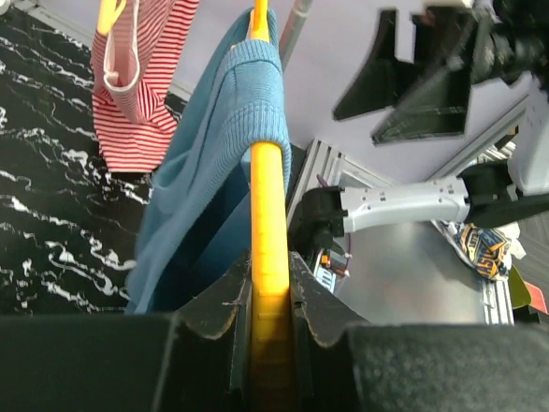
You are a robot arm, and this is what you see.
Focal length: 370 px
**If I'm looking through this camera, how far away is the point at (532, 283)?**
Somewhere near 232.3 centimeters.

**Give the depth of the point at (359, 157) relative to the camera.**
Maybe 91.3 centimeters.

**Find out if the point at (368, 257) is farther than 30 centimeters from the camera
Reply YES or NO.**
YES

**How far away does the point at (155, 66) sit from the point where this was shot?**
Close to 64.9 centimeters.

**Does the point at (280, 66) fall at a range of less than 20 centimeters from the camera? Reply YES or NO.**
YES

